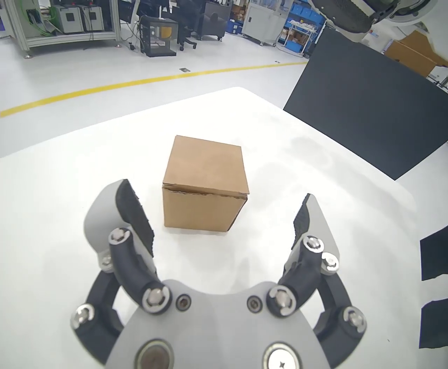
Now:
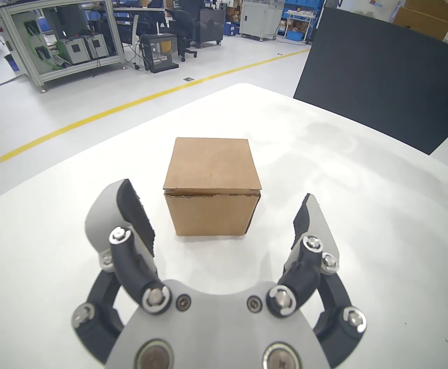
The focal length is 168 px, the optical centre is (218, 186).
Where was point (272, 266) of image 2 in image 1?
[250, 263]
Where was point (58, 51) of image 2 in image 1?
[50, 17]
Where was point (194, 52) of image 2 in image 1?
[194, 43]
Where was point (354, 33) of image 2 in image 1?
[348, 58]
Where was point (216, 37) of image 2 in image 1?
[218, 32]
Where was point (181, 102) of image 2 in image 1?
[174, 93]
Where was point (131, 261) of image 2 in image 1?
on the gripper
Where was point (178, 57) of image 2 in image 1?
[176, 45]
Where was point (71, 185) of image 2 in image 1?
[59, 164]
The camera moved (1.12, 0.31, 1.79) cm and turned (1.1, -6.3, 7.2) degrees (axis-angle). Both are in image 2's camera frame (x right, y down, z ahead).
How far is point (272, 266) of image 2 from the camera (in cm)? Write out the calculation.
In image 1: (250, 263)
Lens distortion: small
Corrected for the turn = (250, 263) rotated by (-1.1, 6.3, -7.2) degrees = (280, 263)
Shift in x = 280 - 272 = 8 px, too small to triangulate
Depth by eye ≈ 18.1 cm
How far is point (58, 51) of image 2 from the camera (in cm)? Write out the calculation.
In image 1: (50, 17)
Lens distortion: too large to triangulate
Depth by eye ≈ 189.3 cm
